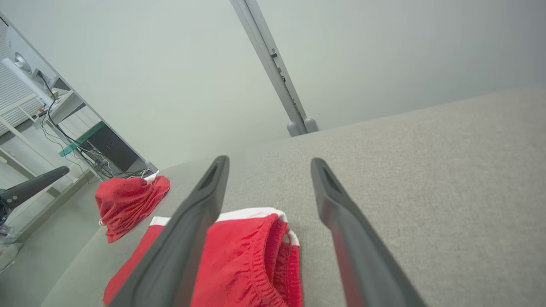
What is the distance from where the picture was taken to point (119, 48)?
0.764 m

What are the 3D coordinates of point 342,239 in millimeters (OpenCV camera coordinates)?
(23, 29, 69)

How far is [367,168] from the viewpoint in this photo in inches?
11.49

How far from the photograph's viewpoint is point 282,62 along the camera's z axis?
2.084 feet

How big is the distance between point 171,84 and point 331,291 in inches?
33.85

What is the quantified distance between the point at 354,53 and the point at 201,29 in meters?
0.459

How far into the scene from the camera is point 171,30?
662mm

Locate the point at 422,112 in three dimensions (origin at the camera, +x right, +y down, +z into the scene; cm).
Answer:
(25.6, -6.8, 35.0)

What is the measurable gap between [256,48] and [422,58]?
17.70 inches

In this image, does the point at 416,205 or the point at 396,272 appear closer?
the point at 396,272

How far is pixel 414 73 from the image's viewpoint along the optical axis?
0.548 metres

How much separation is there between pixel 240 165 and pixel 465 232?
0.373 m

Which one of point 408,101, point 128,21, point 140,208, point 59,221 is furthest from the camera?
point 59,221

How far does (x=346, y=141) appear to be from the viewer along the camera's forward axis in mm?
366

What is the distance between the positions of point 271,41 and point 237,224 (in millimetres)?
541

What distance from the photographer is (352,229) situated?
6.8cm

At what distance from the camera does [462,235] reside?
7.27 inches

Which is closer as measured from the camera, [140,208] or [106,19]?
[140,208]

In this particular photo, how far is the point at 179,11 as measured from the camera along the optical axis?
61.6cm

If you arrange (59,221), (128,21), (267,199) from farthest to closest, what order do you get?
(59,221)
(128,21)
(267,199)

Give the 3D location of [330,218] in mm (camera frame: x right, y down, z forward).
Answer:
(22, 25, 80)

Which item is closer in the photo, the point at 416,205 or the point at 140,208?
the point at 416,205

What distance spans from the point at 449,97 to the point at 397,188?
0.498m
